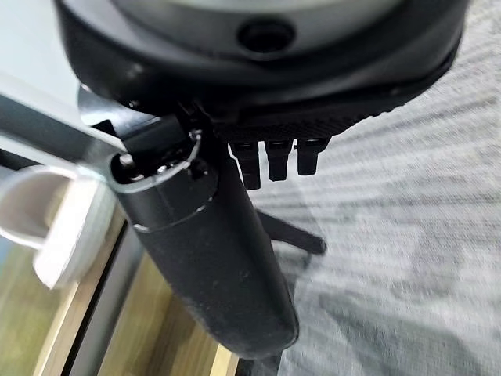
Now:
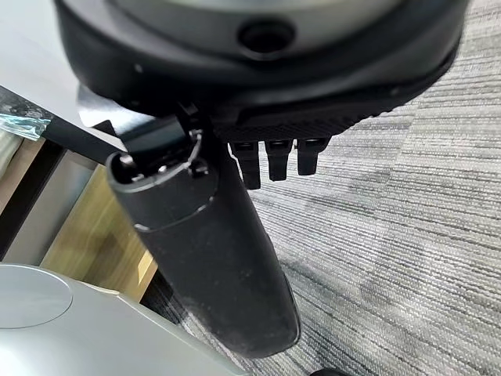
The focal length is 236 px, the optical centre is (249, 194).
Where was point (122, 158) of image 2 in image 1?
on the gripper
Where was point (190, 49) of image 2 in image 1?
on the gripper
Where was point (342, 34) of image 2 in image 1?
on the gripper
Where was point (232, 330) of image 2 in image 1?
on the gripper
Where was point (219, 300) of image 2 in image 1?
on the gripper
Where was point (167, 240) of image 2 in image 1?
on the gripper
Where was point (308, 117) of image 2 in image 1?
on the gripper
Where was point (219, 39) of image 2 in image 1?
on the gripper
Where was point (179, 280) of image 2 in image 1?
on the gripper
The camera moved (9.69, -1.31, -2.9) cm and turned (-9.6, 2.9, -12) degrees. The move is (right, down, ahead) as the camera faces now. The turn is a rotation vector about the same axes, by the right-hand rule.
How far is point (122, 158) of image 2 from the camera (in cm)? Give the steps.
Same point in image 1: it moves with the camera, so can't triangulate
Depth ≈ 6.5 cm
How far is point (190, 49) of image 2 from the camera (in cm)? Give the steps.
Same point in image 1: it moves with the camera, so can't triangulate
Depth ≈ 4.6 cm
